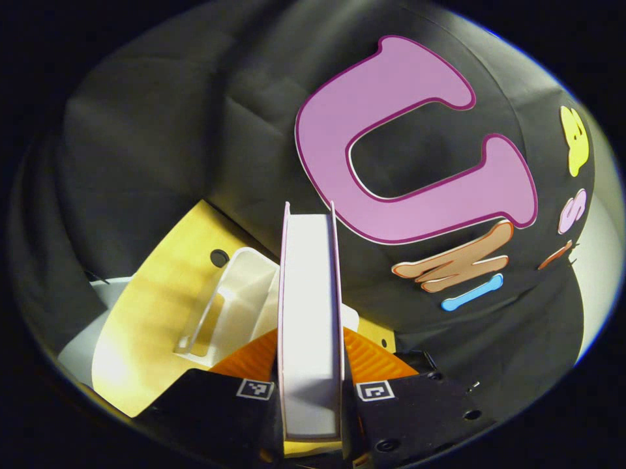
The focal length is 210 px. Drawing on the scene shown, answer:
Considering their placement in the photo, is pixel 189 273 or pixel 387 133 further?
pixel 189 273

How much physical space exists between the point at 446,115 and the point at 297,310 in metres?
0.324

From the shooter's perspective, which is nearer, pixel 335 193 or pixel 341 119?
pixel 341 119

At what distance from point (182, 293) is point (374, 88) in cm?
58.0

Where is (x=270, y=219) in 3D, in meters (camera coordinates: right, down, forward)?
(-0.099, -0.039, 0.480)

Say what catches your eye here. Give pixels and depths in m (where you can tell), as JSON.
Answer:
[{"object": "thick book", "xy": [310, 312], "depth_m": 0.111}, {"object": "table", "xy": [152, 326], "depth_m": 0.301}, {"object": "white bookshelf", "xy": [237, 306]}]

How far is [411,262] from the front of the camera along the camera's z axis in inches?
18.46

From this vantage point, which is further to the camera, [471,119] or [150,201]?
[150,201]

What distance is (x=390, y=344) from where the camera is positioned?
935 millimetres

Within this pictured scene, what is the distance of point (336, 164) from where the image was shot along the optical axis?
1.018 feet

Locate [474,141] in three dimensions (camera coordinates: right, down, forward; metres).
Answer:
(0.234, -0.157, 0.205)

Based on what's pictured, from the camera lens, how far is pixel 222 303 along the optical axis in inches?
18.47

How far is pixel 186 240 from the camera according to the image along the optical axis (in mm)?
472

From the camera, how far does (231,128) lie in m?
0.299

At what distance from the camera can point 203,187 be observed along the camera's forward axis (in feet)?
1.471

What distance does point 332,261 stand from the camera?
0.426 feet

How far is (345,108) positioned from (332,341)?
12.42 inches

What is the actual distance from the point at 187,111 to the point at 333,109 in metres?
0.250
